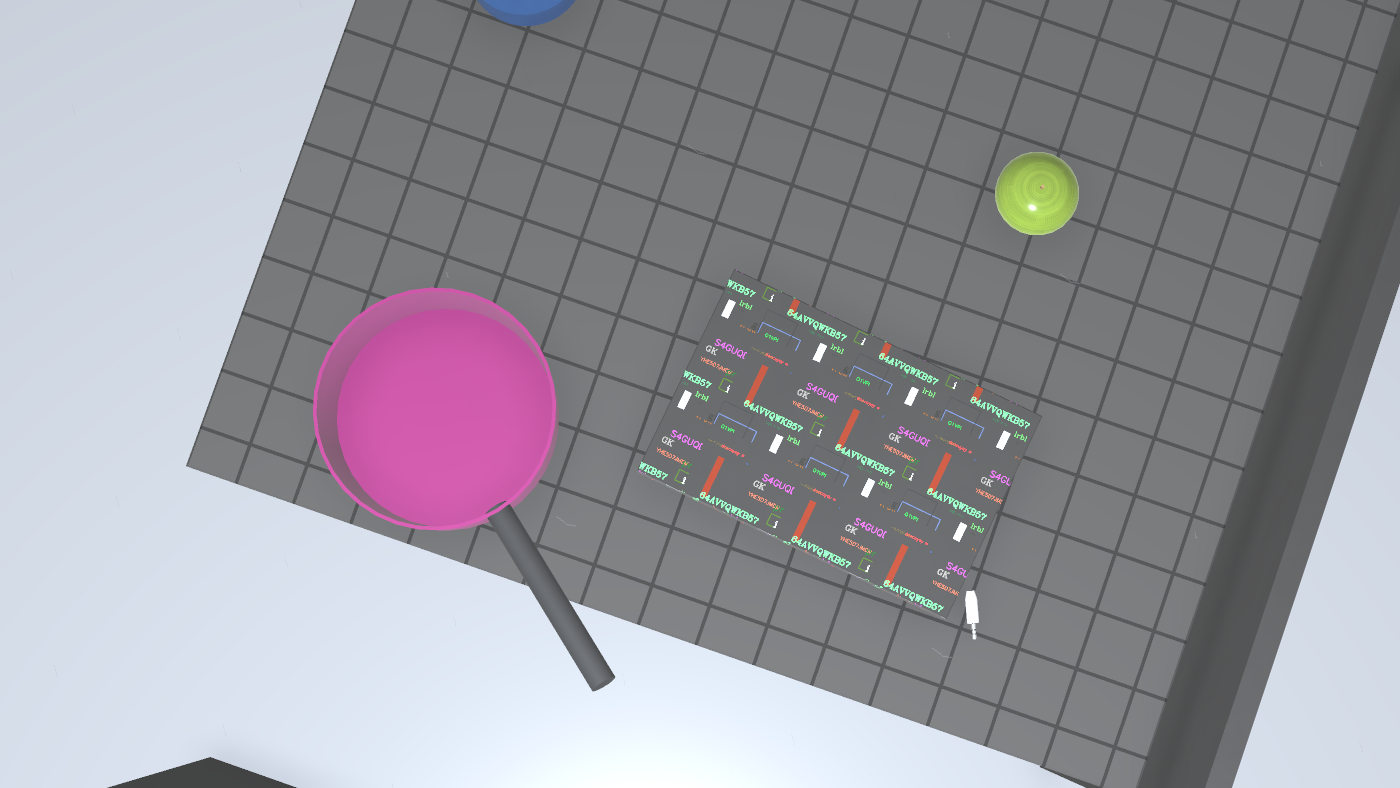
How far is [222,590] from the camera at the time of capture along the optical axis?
130.09 inches

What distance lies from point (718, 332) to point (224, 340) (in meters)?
1.038

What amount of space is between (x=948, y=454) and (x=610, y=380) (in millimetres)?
299

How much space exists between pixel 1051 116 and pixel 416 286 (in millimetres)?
570

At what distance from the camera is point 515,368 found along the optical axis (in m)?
2.498

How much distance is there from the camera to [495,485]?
98.04 inches

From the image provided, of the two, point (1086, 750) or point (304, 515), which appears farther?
point (304, 515)

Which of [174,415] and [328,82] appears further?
[174,415]

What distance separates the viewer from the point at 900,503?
244.2 cm

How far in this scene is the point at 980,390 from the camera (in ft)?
8.034

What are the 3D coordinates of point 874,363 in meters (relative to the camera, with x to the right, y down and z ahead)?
(0.147, -0.026, 2.450)

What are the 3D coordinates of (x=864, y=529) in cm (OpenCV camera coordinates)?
(13.8, 11.4, 244.0)

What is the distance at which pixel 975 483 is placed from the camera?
244.3 centimetres

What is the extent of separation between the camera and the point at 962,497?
244.2 centimetres

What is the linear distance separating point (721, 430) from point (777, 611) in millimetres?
168

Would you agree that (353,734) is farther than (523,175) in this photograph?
Yes

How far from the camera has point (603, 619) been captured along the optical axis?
3.302m

